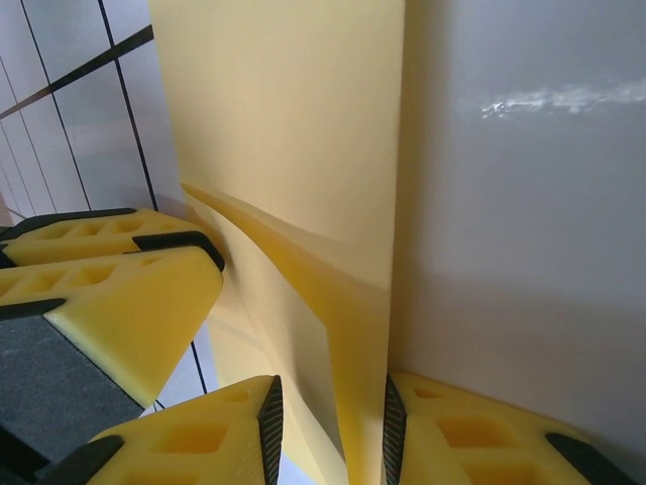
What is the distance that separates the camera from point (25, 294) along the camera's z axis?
3.69 inches

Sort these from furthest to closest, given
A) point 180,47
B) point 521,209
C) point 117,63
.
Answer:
1. point 117,63
2. point 180,47
3. point 521,209

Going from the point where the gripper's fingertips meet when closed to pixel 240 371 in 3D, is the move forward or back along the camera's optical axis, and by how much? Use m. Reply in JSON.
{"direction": "forward", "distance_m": 0.059}

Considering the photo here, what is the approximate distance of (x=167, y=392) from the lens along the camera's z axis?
24.5 cm

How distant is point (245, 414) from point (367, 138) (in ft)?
0.178

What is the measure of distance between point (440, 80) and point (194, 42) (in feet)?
0.241

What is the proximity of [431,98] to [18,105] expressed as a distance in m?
0.326

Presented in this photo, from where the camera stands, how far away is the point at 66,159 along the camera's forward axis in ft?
0.776

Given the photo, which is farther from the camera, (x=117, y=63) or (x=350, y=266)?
(x=117, y=63)

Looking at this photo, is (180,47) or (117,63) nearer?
(180,47)

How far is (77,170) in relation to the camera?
226 millimetres

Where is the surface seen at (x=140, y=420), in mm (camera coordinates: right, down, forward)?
(-32, 30, 69)

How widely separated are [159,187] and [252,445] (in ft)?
0.369

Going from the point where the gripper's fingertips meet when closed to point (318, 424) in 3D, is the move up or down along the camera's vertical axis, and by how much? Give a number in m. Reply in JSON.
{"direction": "down", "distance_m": 0.018}

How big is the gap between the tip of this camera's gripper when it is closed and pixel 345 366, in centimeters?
0.7

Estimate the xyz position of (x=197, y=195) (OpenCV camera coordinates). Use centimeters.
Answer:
(-4.1, -1.7, 13.0)

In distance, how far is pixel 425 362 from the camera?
0.084m

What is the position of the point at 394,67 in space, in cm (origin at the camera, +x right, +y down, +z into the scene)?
(1.2, -3.0, 6.7)

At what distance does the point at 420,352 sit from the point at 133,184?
0.464 feet

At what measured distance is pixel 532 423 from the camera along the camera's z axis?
6.5 cm

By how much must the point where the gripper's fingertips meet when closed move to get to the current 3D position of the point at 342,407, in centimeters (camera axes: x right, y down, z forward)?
(0.3, 0.7, 0.9)

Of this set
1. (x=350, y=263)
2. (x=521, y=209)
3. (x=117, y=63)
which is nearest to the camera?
(x=521, y=209)

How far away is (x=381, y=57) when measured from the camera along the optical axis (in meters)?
0.068

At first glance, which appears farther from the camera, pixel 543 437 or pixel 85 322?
pixel 85 322

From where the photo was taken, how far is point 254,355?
0.138 m

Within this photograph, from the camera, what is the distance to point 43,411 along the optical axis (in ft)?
0.319
